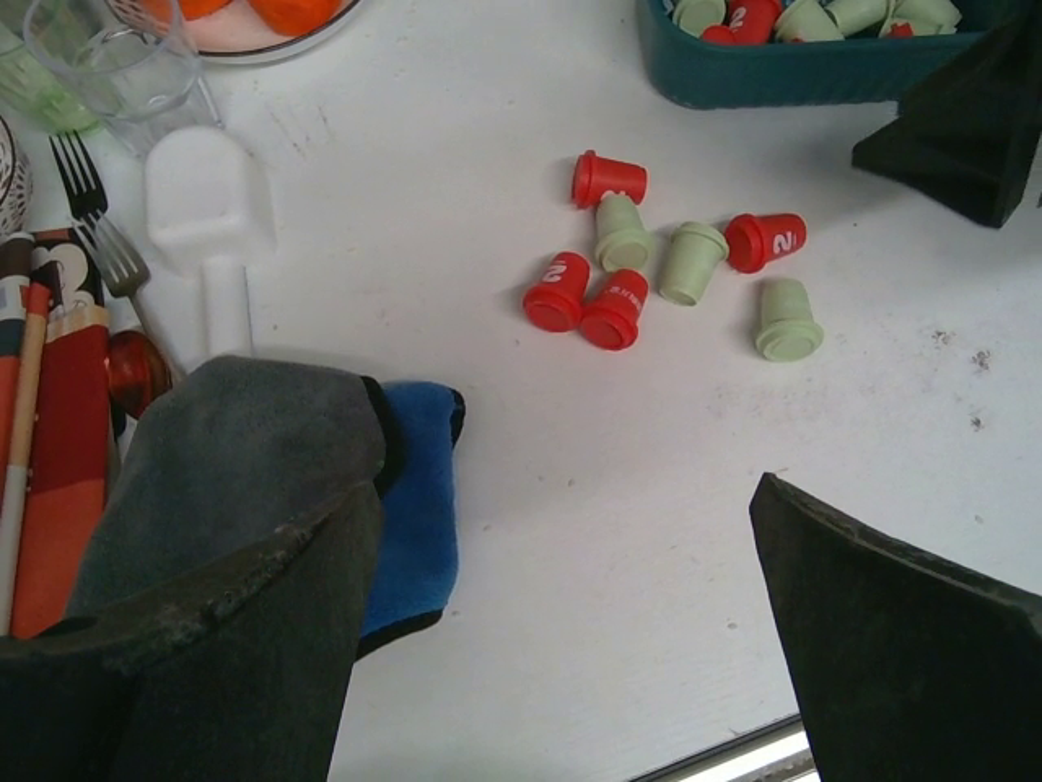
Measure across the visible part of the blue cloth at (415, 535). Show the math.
Actual span ≈ 13.2 cm
Edge pixels: (407, 632), (430, 384)
Span in pixels = √((430 - 407)² + (632 - 384)²) = 249 px
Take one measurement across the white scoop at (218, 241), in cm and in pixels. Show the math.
Actual span ≈ 6.7 cm
Edge pixels: (162, 249), (276, 233)
Span in pixels = √((276 - 162)² + (249 - 233)²) = 115 px
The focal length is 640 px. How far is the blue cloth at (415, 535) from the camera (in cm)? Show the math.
Depth = focal length × actual span / span in pixels = 640 × 13.2 / 249 = 33.9 cm
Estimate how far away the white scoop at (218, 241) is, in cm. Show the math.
Depth = focal length × actual span / span in pixels = 640 × 6.7 / 115 = 37.3 cm
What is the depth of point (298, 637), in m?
0.10
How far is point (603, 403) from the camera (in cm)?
38.2
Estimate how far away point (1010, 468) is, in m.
0.37
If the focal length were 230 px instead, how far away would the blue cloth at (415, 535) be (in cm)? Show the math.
Depth = focal length × actual span / span in pixels = 230 × 13.2 / 249 = 12.2 cm
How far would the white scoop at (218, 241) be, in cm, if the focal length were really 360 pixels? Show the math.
Depth = focal length × actual span / span in pixels = 360 × 6.7 / 115 = 21.0 cm
